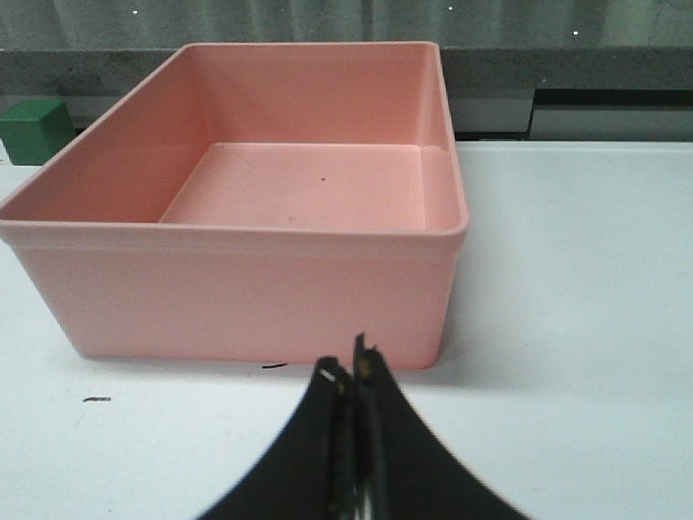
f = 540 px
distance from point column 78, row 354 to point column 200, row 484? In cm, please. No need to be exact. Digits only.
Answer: 13
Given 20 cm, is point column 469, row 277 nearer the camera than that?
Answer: Nope
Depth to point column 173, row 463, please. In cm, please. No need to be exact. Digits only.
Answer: 27
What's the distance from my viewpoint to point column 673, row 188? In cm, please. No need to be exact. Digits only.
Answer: 47
